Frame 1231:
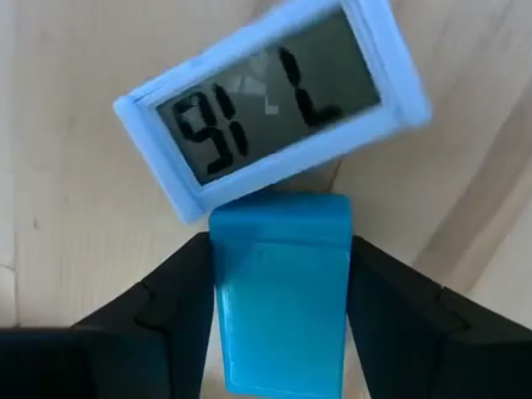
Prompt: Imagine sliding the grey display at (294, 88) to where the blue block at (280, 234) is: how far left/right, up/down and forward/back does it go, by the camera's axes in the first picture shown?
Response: left 2 mm; down 31 mm; forward 9 mm

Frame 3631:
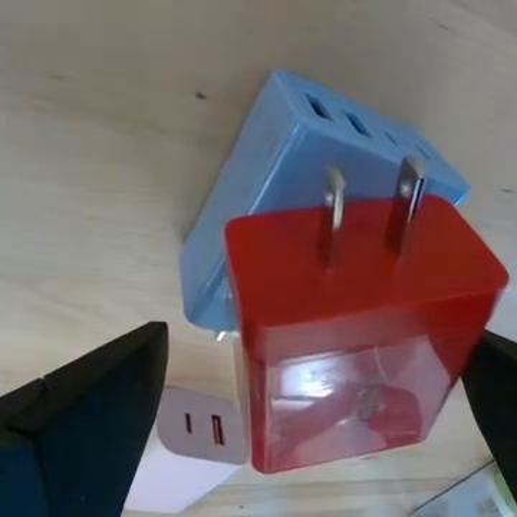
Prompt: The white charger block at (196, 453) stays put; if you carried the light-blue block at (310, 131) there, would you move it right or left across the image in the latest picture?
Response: left

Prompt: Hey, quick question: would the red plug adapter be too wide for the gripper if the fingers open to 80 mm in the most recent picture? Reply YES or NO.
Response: NO

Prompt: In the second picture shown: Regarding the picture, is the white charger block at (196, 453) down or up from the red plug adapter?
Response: down

